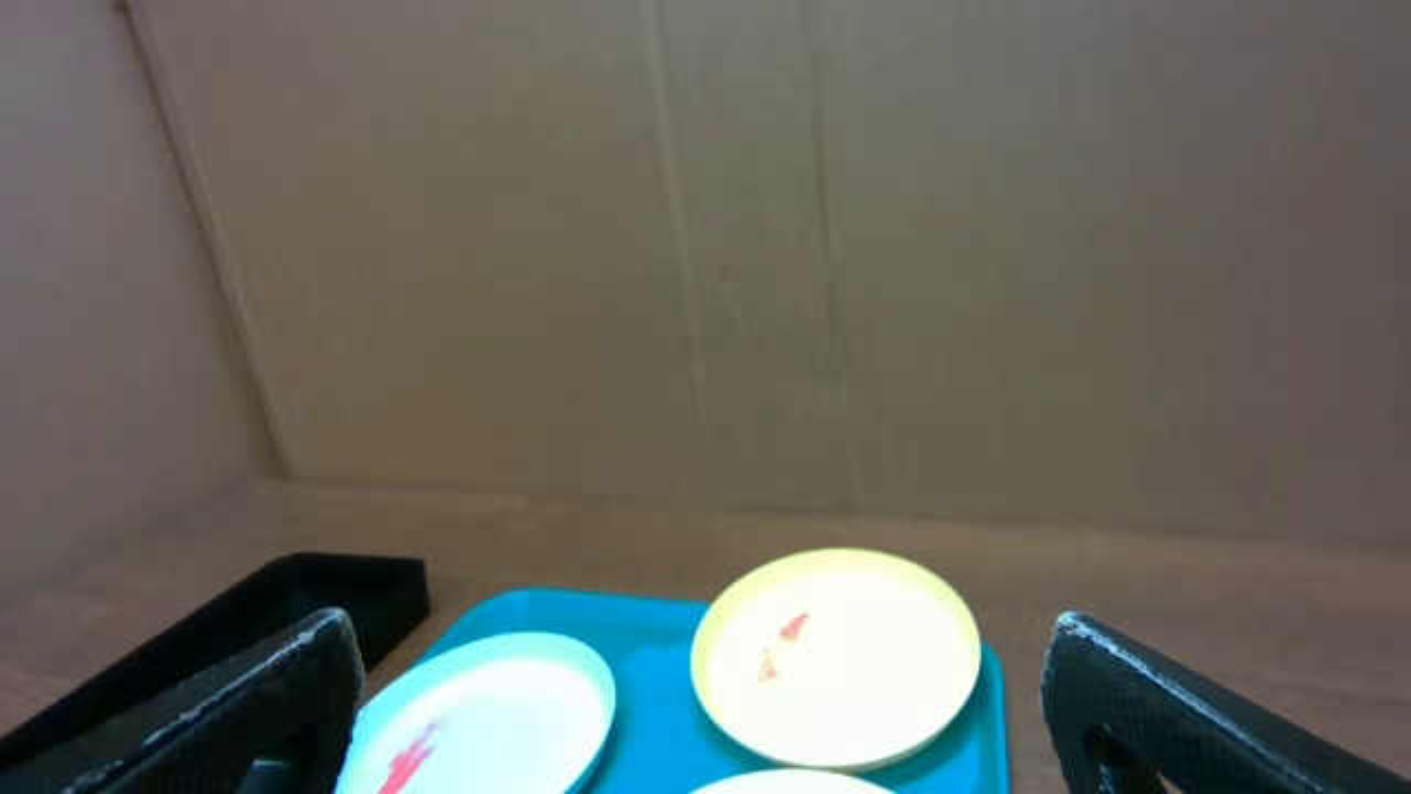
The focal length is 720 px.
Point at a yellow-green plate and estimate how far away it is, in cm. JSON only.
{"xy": [838, 649], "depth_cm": 48.8}
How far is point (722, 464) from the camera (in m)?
0.733
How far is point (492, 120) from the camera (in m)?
0.711
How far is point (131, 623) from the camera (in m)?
0.703
